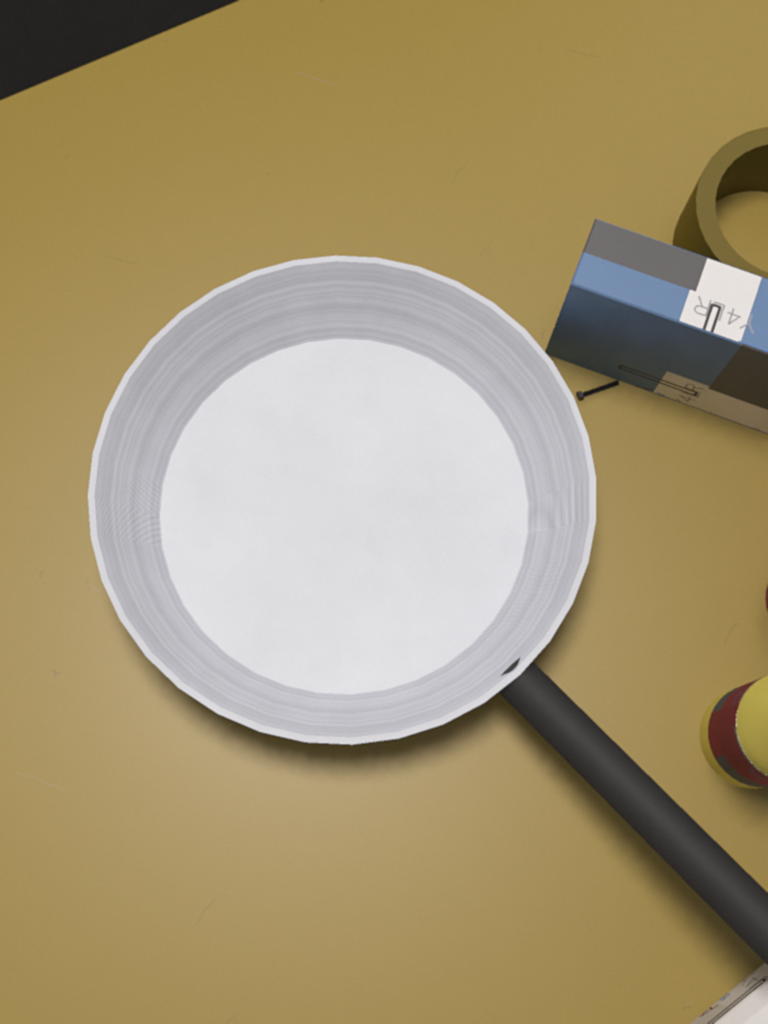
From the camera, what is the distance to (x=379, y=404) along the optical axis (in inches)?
24.45

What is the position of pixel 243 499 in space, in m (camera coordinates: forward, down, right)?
(0.606, -0.006, -0.071)

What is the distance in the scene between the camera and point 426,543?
0.602 meters

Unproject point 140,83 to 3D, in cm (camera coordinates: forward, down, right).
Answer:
(67.3, -24.0, -13.7)

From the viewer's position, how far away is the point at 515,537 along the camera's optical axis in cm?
60.4

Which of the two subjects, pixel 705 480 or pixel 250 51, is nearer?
pixel 705 480

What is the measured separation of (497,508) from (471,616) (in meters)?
0.057

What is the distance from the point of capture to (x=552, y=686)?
544mm

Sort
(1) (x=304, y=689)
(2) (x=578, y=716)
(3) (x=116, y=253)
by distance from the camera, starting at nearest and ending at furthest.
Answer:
(2) (x=578, y=716), (1) (x=304, y=689), (3) (x=116, y=253)

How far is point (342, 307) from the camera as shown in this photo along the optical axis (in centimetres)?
61.6

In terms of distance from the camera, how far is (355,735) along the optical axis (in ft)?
1.763

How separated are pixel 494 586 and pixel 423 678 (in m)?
0.058

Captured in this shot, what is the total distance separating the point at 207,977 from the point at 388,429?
27.8 cm

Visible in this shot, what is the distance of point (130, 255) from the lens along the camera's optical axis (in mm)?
645

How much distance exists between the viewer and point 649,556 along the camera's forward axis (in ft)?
1.990

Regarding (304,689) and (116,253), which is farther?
(116,253)

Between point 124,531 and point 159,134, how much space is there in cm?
23.6
